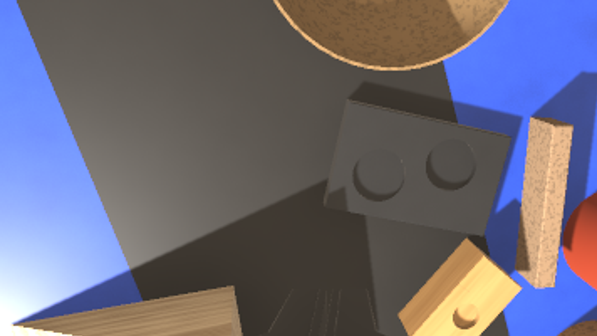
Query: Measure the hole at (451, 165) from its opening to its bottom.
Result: 0.2 in
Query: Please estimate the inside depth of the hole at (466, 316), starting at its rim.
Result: 0.2 in
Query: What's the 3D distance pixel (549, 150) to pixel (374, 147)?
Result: 4.1 in
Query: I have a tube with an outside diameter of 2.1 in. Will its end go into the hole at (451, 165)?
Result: no
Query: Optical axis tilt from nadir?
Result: 14°
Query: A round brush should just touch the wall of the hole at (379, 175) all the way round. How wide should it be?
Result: 1.3 in
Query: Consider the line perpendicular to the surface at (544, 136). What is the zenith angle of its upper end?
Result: 89°
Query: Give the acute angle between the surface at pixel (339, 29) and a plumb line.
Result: 31°
